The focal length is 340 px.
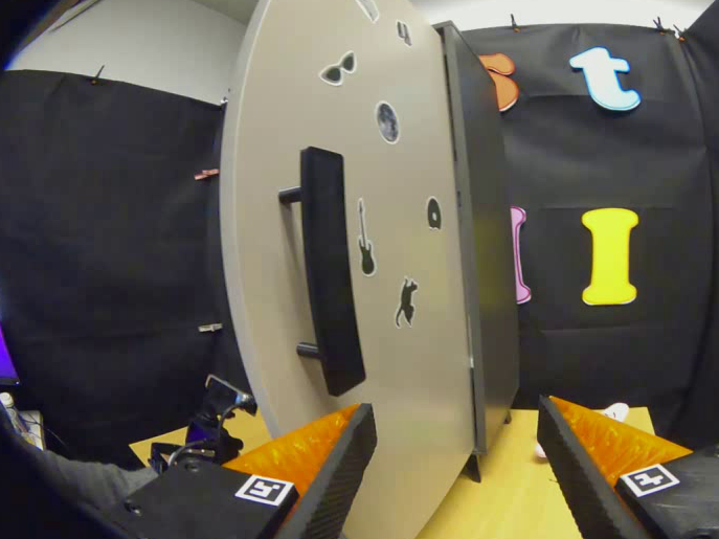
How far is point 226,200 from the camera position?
143mm

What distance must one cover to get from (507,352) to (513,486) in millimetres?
293

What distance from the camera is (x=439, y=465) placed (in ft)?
1.077

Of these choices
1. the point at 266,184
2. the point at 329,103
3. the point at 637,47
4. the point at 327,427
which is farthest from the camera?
the point at 637,47

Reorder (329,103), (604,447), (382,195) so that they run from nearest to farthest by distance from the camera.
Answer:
(604,447)
(329,103)
(382,195)

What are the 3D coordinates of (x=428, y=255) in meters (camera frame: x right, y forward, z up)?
(0.067, 0.322, 0.015)

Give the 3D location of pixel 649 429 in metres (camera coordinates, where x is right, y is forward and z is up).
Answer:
(0.571, 0.429, -0.412)

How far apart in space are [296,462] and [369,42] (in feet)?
1.040

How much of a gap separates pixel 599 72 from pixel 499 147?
0.495 metres

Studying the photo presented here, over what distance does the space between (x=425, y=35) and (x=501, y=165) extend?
0.331 metres

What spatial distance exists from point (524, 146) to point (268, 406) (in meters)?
0.867

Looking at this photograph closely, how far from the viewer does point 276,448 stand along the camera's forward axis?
0.354ft

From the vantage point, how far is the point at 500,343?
502 millimetres

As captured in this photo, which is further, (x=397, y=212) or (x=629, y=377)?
(x=629, y=377)

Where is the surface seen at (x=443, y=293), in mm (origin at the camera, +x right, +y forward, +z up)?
(90, 351, -30)

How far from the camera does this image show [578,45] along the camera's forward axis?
1.956ft

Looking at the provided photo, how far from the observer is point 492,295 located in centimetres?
46.4

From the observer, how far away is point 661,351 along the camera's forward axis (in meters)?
0.607

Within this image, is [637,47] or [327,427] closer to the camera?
[327,427]

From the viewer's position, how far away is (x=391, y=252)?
259 mm

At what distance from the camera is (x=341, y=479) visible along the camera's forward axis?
0.314 feet

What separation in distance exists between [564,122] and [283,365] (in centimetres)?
89.7

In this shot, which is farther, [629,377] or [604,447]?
[629,377]
